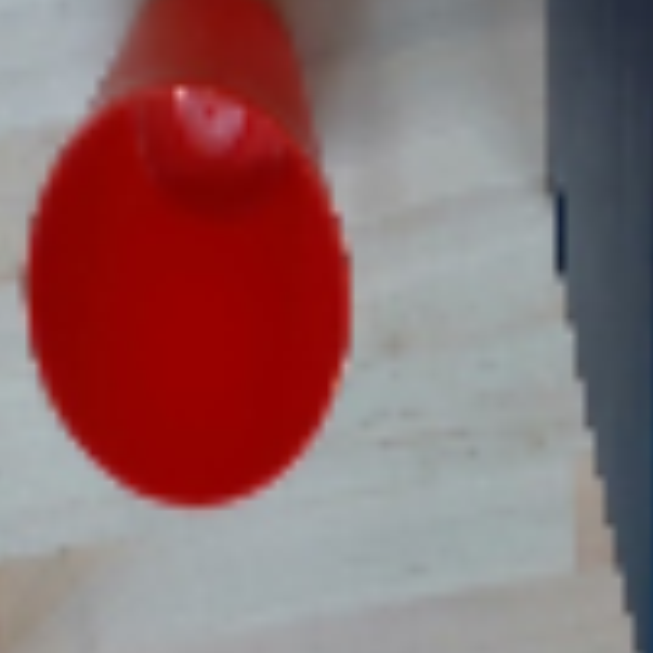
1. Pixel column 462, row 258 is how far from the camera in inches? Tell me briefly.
Close to 14.0 in.
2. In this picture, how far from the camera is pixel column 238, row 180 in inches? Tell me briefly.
Roughly 13.4 in from the viewpoint.
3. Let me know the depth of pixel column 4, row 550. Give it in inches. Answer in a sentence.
The depth is 15.2 in.
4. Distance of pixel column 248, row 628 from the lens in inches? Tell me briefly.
Depth: 16.0 in.
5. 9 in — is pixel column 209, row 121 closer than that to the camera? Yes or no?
No.
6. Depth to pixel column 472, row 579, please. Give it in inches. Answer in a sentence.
I'd say 15.7 in.
